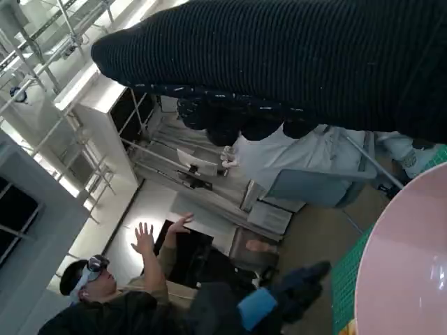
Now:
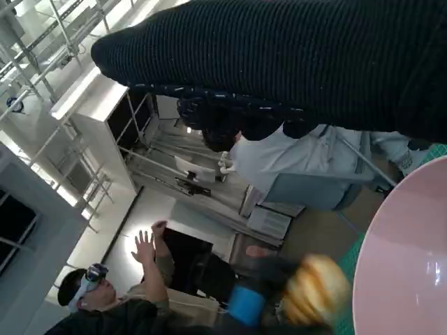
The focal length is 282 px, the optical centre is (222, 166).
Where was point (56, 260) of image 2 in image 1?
[58, 250]
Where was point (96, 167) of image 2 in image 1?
[98, 159]
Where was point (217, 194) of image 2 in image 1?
[218, 188]
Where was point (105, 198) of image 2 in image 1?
[106, 190]
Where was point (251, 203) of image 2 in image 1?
[253, 198]
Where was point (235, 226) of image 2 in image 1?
[235, 220]
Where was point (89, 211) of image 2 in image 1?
[90, 202]
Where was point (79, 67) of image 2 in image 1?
[82, 57]
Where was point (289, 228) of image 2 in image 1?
[290, 223]
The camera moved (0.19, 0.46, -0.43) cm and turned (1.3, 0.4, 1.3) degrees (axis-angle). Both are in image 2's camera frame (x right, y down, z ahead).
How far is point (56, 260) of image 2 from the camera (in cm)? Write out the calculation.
Same point in image 1: (58, 250)
Lens distortion: small
With the camera's turn undone = (58, 250) rotated by (-1.3, -0.4, -1.3) degrees = (56, 261)
Disparity in y = 261 - 260 = 1 px, too small to triangulate
Depth ≈ 307.6 cm
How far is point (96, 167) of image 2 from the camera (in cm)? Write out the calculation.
Same point in image 1: (98, 159)
Lens distortion: small
With the camera's turn undone = (98, 159) rotated by (-1.3, -0.4, -1.3) degrees = (96, 168)
Disparity in y = 168 - 167 = 1 px, too small to triangulate
Depth ≈ 381.8 cm
